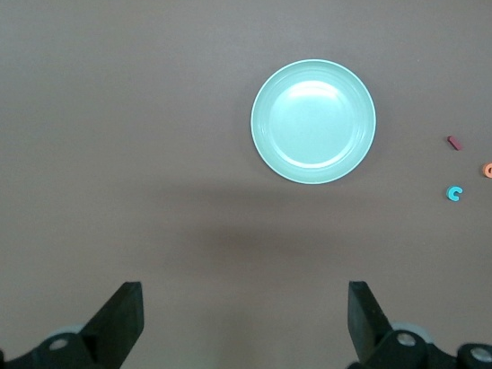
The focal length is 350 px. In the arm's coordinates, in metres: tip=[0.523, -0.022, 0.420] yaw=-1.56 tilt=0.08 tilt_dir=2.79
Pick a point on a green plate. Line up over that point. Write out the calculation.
Green plate: pixel (312, 122)
Where the gripper would land: (269, 154)
Error right in the image ≈ 0.072 m
Error up in the image ≈ 0.048 m
Image right, in the arm's axes = (cos(yaw), sin(yaw)) = (cos(-1.56), sin(-1.56)) = (0.011, -1.000)
Image up, in the arm's axes = (-sin(yaw), cos(yaw)) = (1.000, 0.011)
Move = error right × image right + error up × image up = 0.072 × (0.011, -1.000) + 0.048 × (1.000, 0.011) = (0.049, -0.071) m
New position = tip + move = (0.523, -0.022) + (0.049, -0.071) = (0.572, -0.093) m
Distance to move = √(0.049² + (-0.071)²) = 0.086 m
Lined up to begin with (within 0.02 m)? 0.086 ≥ 0.02, so no
